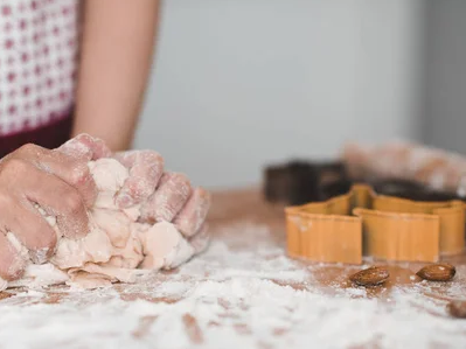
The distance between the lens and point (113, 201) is 63.8 cm.
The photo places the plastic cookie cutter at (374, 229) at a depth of 65.7 cm.
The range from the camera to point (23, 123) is 77.4 cm.
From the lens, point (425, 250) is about 64.7 cm away.
